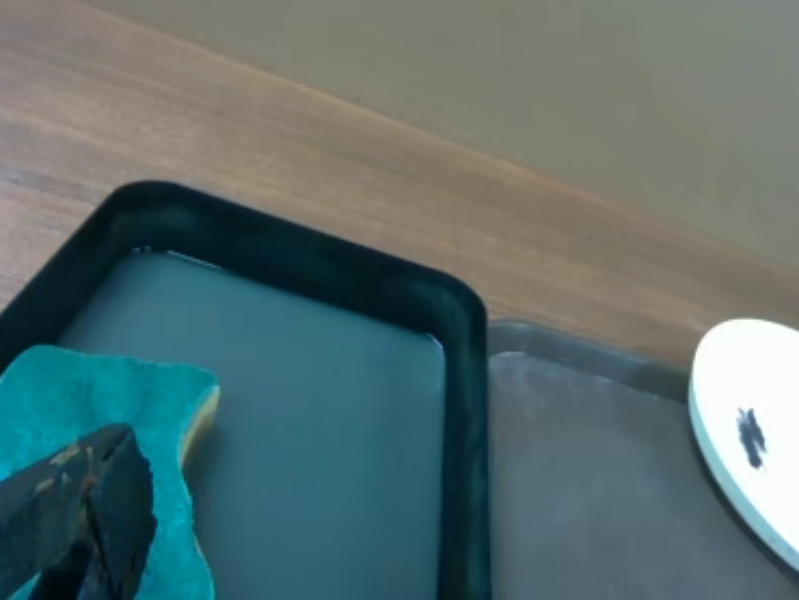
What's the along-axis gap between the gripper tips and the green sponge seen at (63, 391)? 112mm
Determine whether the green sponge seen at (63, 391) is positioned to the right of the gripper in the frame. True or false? false
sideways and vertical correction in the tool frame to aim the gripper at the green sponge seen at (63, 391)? 146mm to the left / 85mm down
